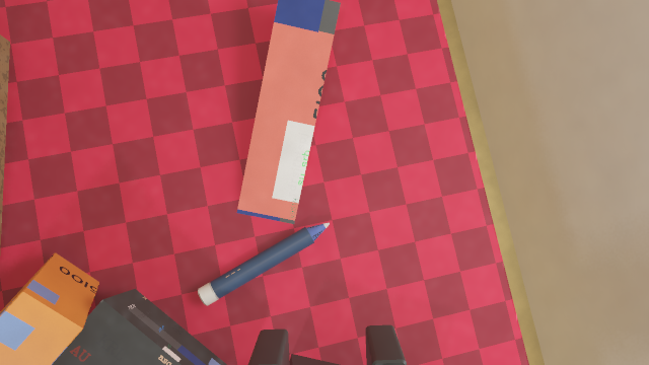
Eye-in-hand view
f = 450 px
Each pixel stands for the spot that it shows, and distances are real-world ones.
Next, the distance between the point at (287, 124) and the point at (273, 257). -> 93 millimeters
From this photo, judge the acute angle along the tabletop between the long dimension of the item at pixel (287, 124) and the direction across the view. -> 79°
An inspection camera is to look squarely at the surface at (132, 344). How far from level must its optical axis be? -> 90°
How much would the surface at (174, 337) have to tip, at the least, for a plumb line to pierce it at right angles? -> 90°
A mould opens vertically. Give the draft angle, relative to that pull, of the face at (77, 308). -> 0°
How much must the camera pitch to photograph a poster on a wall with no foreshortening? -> 81°
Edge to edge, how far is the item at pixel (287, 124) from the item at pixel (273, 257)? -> 7 millimeters
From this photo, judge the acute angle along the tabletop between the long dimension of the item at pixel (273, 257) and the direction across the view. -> 30°
